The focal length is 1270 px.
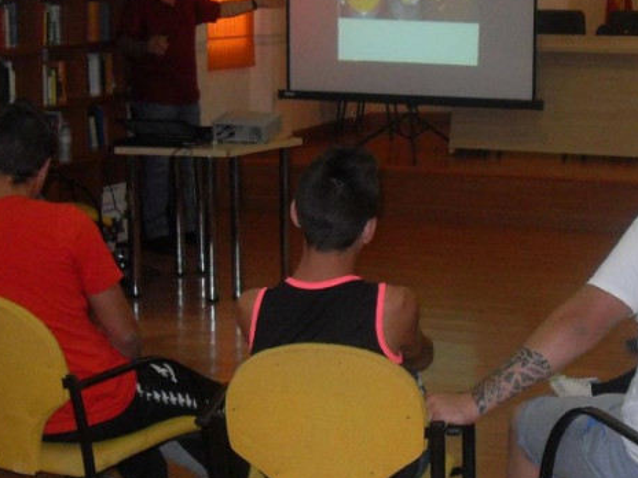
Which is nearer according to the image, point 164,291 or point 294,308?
point 294,308

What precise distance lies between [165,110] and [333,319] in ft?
16.1

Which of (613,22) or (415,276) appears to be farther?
(613,22)

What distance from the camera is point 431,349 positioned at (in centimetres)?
292

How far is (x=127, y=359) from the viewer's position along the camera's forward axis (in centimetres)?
330

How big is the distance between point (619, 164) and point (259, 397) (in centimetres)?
660

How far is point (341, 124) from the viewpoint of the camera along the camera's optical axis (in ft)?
34.2

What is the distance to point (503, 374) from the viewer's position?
2490mm

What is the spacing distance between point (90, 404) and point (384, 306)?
84 centimetres

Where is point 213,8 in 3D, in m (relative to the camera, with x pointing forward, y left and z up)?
(7.64, 0.63, 1.38)

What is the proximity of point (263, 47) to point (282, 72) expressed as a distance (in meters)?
0.29

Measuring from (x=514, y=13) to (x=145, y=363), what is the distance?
18.7ft

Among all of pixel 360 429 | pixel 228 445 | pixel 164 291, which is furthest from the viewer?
pixel 164 291

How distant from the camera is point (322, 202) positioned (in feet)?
9.07

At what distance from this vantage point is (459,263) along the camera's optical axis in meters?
7.03

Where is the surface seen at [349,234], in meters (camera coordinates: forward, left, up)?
(2.76, -0.07, 0.01)

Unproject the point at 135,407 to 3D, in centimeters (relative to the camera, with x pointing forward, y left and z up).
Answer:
(319, 45, -42)

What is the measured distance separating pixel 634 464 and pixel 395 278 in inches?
162

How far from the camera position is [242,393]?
7.96ft

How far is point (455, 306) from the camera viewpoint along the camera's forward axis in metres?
6.02

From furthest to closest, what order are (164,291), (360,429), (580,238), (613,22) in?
(613,22)
(580,238)
(164,291)
(360,429)

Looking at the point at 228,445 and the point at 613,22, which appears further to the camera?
the point at 613,22

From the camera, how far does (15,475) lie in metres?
4.00
